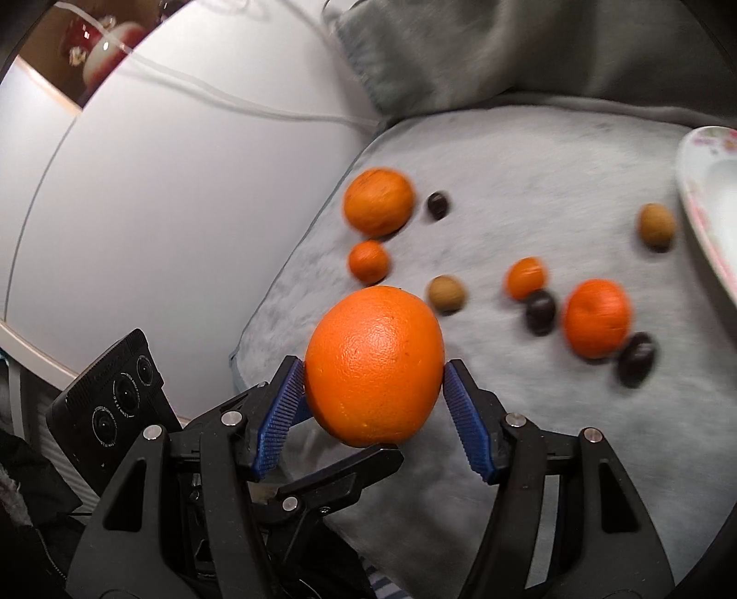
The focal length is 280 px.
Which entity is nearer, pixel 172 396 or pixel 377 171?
pixel 377 171

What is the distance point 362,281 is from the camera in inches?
9.33

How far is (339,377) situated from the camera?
103mm

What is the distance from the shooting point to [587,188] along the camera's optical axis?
0.491ft

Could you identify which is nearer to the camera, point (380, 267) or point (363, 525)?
point (363, 525)

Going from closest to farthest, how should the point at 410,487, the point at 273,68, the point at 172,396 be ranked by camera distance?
the point at 410,487 → the point at 273,68 → the point at 172,396

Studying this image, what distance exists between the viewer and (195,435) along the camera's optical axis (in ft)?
0.21

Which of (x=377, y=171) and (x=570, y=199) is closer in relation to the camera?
(x=570, y=199)

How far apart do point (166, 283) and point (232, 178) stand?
0.16 metres

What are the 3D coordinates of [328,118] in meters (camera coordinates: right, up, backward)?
(-0.060, 0.247, -0.350)

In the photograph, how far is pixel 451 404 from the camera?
10.2 centimetres

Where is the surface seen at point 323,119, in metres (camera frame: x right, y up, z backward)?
(-0.067, 0.244, -0.346)

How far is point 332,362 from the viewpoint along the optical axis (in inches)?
4.20

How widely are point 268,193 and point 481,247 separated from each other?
0.28 meters

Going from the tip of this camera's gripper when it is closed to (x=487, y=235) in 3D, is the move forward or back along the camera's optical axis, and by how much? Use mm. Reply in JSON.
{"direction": "forward", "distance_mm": 63}

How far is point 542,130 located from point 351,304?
0.24m

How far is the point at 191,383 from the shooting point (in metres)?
0.34

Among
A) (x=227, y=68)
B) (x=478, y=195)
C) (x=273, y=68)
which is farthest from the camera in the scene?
(x=273, y=68)

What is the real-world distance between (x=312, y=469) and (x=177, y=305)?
0.880 feet

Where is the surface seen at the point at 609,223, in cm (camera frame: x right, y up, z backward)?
(15.4, 4.4, -13.1)

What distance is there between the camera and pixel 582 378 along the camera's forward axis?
0.361 feet

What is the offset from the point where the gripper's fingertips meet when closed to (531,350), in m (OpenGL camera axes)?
(0.088, 0.003, -0.007)

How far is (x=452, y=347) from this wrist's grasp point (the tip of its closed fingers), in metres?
0.06

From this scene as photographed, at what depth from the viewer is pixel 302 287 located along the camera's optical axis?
0.31m

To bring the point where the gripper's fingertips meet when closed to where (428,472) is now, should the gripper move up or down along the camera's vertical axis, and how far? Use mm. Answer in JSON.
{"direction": "down", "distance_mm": 67}

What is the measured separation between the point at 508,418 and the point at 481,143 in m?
0.26

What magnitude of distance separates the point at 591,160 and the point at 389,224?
0.18 m
